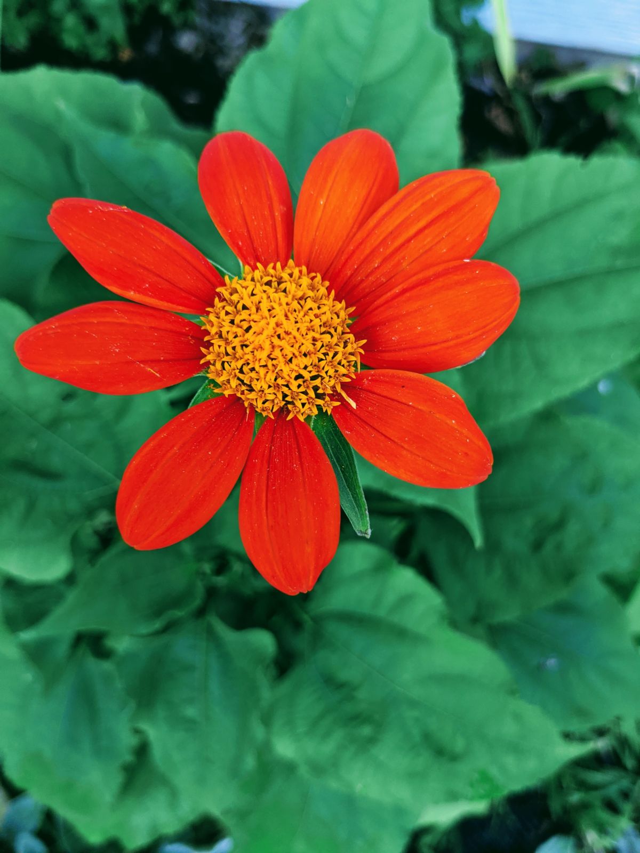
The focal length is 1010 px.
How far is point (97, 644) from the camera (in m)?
0.216
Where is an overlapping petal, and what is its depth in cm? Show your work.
Pixel: (113, 347)
Edges: (15, 347), (200, 349)
Size in pixels = √((200 - 15)² + (349 - 347)²) = 185 px
Actual size ≈ 2.6 cm
Distance from the camera = focal length · actual size / size in pixels = 1010 · 2.6 / 185 = 14.2 cm
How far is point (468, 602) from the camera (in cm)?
21.2
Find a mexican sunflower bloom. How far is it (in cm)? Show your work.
Pixel: (285, 341)
Edges: (108, 437), (497, 201)
Size in pixels = √((497 - 108)² + (437 - 201)²) = 455 px
Actual size ≈ 6.6 cm
Distance from the camera = focal length · actual size / size in pixels = 1010 · 6.6 / 455 = 14.7 cm
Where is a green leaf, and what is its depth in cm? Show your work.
Pixel: (402, 696)
Edges: (307, 619), (522, 786)
Size in pixels = √((522 - 307)² + (786 - 619)²) = 272 px
Actual size ≈ 4.9 cm
Distance from the camera = focal length · actual size / size in pixels = 1010 · 4.9 / 272 = 18.2 cm
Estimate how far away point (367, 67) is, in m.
0.195
